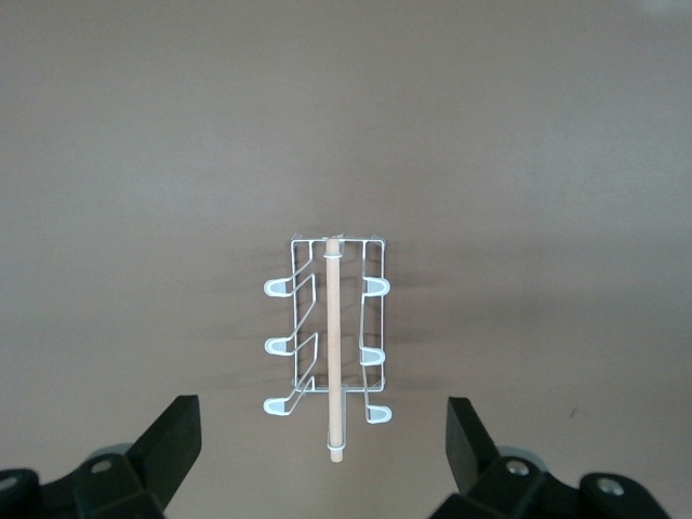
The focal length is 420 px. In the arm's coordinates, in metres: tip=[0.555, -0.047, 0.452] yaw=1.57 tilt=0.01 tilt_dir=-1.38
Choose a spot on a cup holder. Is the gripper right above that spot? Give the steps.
Cup holder: pixel (330, 341)
Spot straight below the gripper: (346, 278)
Gap right in the image ≈ -0.015 m
Gap up in the image ≈ -0.045 m
Image right, in the arm's axes = (cos(yaw), sin(yaw)) = (cos(1.57), sin(1.57)) = (0.001, 1.000)
Image up, in the arm's axes = (-sin(yaw), cos(yaw)) = (-1.000, 0.001)
Move = gap right × image right + gap up × image up = -0.015 × (0.001, 1.000) + (-0.045) × (-1.000, 0.001) = (0.045, -0.015) m
New position = tip + move = (0.555, -0.047) + (0.045, -0.015) = (0.600, -0.062) m
Length of the move = √(0.045² + (-0.015)²) = 0.047 m
Lined up (within 0.02 m)? 0.047 ≥ 0.02, so no
